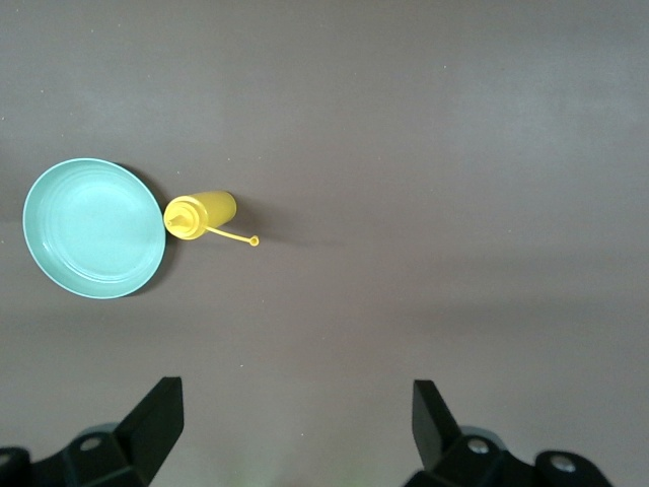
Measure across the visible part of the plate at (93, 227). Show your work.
Actual span ~ 19.6 cm
Opposite edges: (94, 159), (94, 297)
Span in pixels = 297 - 159 = 138 px
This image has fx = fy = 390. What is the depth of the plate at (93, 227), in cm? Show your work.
Distance = focal length * actual span / span in pixels = 390 * 19.6 / 138 = 55.4 cm
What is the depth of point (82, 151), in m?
0.546
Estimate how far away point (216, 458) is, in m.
0.642
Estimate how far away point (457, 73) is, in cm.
52.0
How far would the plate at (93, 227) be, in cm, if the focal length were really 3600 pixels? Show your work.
Distance = focal length * actual span / span in pixels = 3600 * 19.6 / 138 = 511.3 cm
